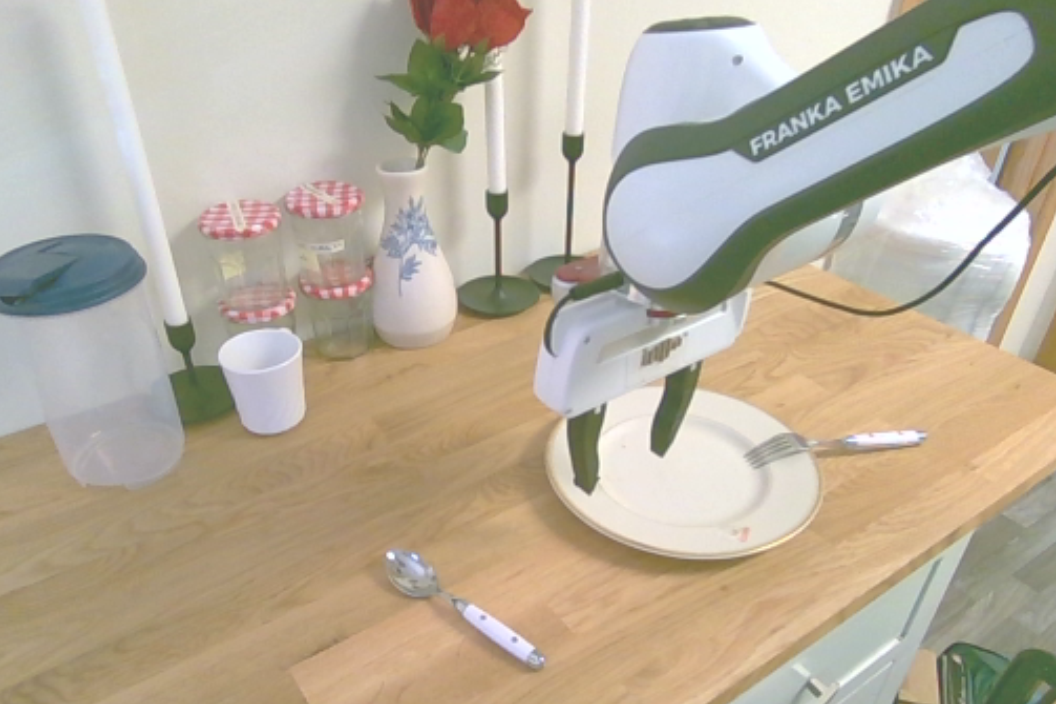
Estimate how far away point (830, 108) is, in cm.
35.1
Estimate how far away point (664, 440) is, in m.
0.708
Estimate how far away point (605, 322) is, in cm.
56.2
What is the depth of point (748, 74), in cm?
47.5
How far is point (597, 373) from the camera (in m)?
0.582
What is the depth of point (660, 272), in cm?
42.9
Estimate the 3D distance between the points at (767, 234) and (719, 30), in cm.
16.1
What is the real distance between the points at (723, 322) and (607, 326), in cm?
13.7
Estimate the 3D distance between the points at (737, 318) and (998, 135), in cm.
34.0
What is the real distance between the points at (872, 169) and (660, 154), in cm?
10.3
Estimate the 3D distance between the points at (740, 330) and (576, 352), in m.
0.186
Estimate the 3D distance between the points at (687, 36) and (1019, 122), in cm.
21.6
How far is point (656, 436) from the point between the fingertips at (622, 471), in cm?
4.5
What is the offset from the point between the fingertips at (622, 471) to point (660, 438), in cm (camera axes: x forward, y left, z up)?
0.8, -3.4, 2.9
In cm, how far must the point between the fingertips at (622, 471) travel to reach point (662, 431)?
4.9
